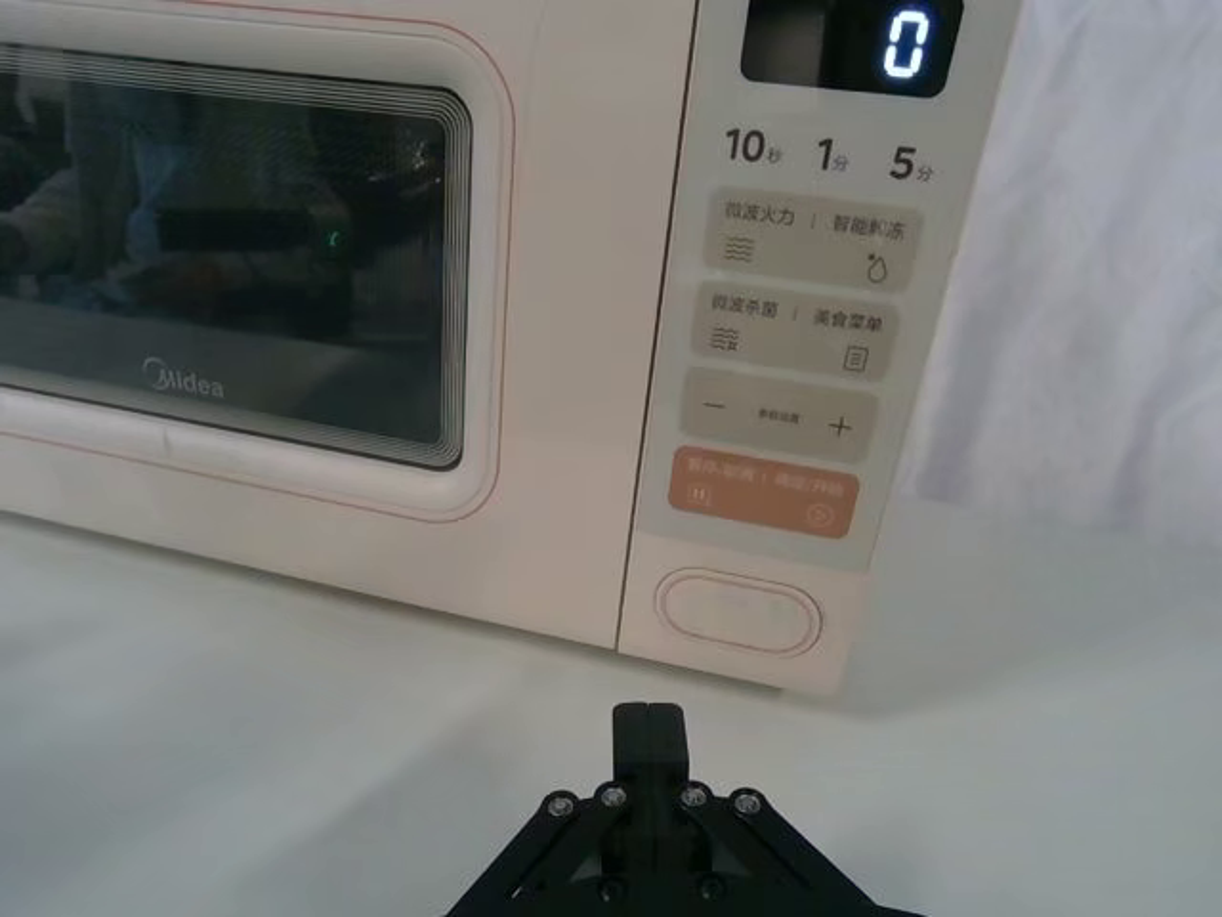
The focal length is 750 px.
Operator: Please estimate the real-world length of the large cream pill-shaped button located at x=736, y=612, taking its longest visible dimension. No need to be exact. Tell me briefly.
Robot: 57 mm, roughly.
Operator: How far is the large cream pill-shaped button located at x=736, y=612 from me, looking through this camera? No need to be exact. Answer in a sentence.
Robot: It's about 263 mm away.
Operator: If I'm looking through this camera, how far away is the microwave? No need to be exact. Tell me briefly.
Robot: Depth: 241 mm.
